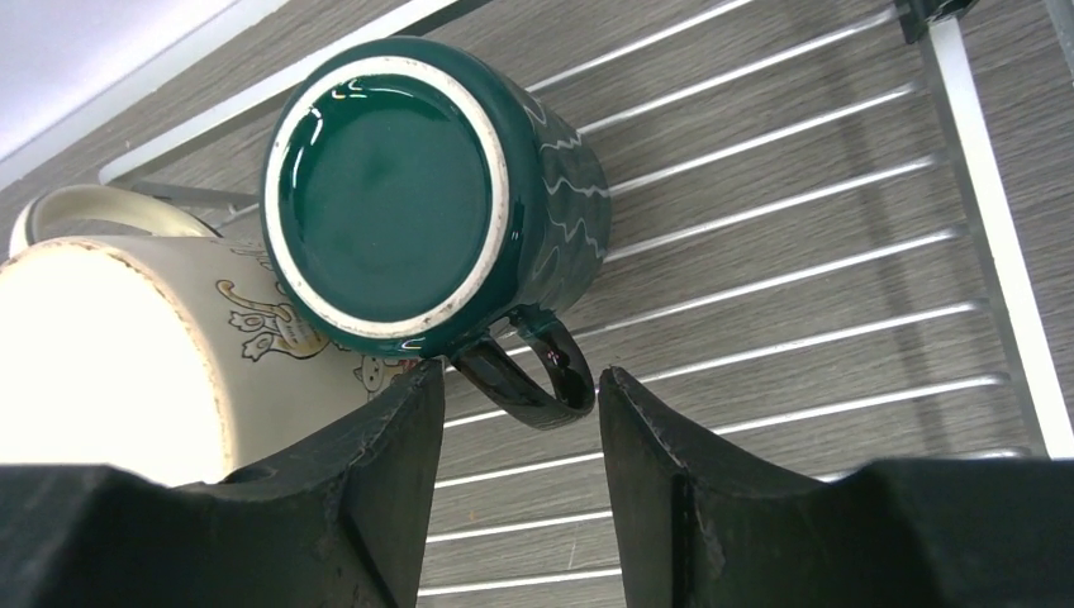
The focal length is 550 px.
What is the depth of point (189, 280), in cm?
13.4
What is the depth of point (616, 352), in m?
0.249
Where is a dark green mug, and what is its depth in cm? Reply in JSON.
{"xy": [437, 214], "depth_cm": 13.1}
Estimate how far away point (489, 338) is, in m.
0.148
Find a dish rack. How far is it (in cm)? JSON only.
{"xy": [1039, 399], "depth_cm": 14.8}
